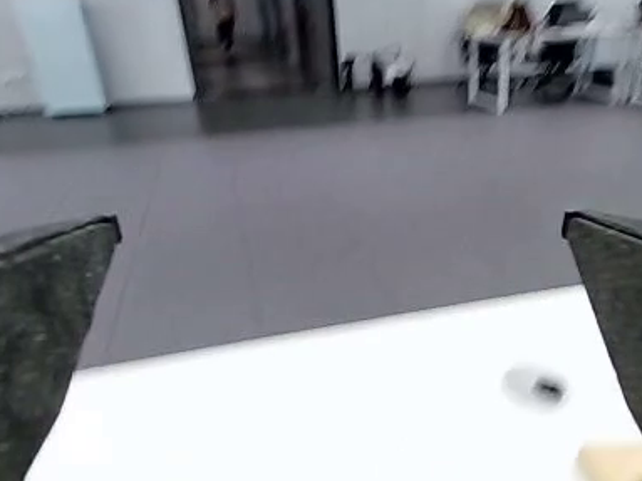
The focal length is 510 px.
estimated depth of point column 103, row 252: 0.100 meters
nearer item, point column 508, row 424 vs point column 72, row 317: point column 72, row 317
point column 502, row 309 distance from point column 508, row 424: 0.184 meters
